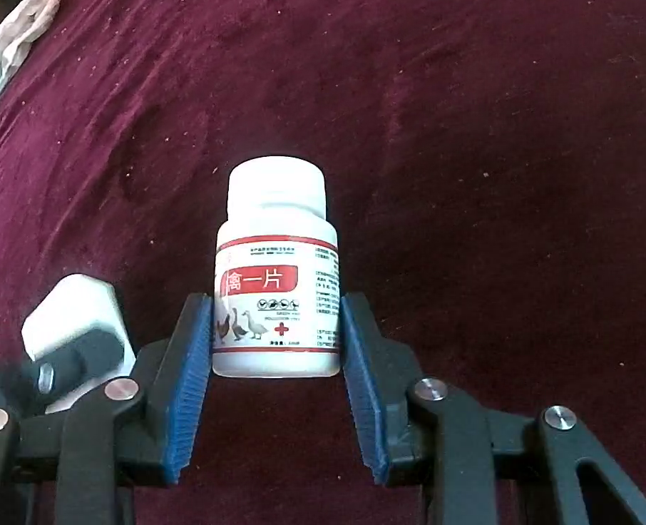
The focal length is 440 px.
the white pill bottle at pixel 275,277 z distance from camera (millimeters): 109
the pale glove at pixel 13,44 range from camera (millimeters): 366
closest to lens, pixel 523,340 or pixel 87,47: pixel 523,340
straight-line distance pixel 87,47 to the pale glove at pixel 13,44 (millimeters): 195
